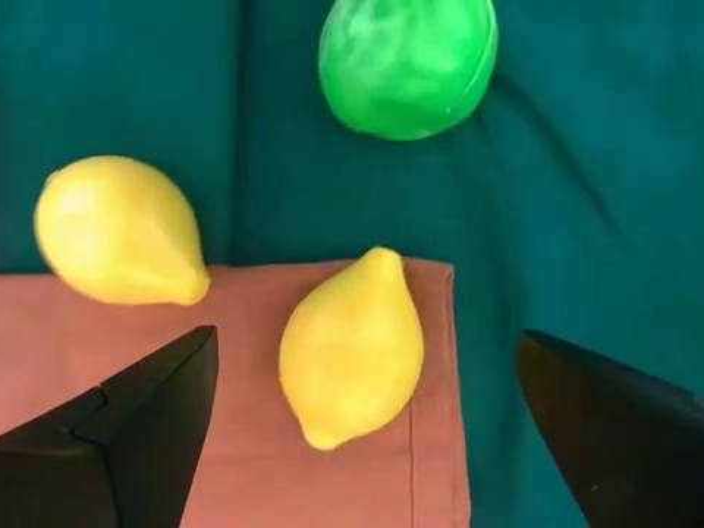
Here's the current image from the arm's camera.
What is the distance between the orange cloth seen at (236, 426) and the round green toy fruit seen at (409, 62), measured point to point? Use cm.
Roughly 12.7 centimeters.
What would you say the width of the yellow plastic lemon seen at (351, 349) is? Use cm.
Around 4.6 centimeters across.
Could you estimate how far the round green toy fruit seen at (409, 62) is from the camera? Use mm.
About 122 millimeters.
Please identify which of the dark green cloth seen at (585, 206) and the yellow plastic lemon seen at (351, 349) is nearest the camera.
Closer: the yellow plastic lemon
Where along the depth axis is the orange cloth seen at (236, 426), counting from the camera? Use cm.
The depth is 16.5 centimeters.
